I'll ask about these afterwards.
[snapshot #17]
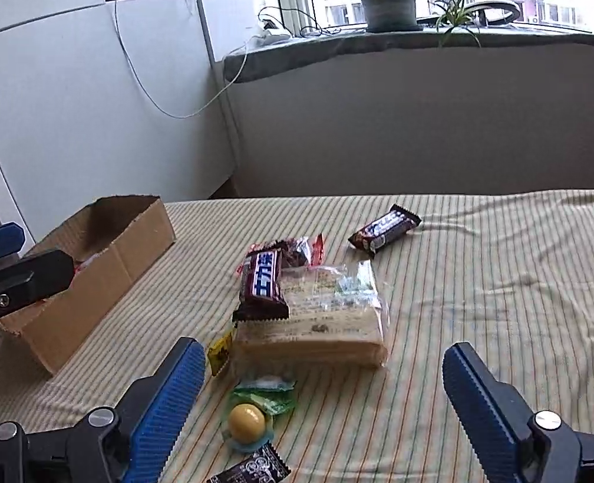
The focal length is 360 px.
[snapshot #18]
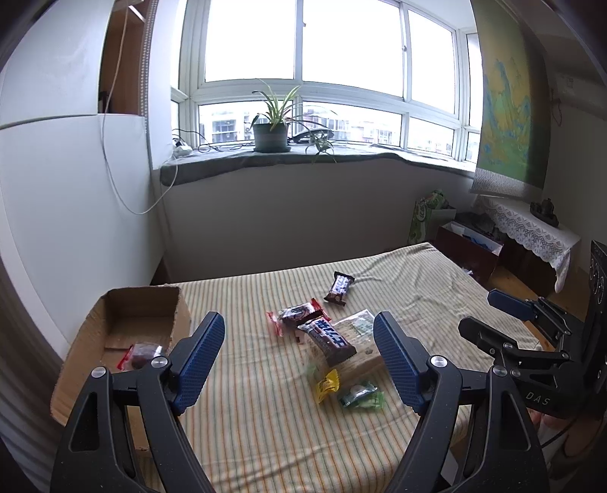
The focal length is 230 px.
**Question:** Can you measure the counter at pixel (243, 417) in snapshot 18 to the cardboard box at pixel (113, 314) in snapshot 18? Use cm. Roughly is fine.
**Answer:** 30

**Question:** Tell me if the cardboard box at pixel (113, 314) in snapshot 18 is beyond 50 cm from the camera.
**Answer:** No.

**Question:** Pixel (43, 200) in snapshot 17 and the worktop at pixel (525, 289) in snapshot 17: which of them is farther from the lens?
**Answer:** pixel (43, 200) in snapshot 17

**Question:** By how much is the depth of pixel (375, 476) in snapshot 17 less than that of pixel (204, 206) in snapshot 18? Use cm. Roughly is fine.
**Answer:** 59

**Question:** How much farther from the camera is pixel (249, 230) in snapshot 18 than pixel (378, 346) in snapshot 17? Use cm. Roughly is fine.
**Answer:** 62

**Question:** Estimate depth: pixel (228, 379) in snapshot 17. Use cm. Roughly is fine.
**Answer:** 26

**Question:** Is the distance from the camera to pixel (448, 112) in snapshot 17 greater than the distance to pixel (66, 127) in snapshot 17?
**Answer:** Yes.

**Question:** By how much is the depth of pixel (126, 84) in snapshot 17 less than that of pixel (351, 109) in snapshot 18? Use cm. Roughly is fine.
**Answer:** 83

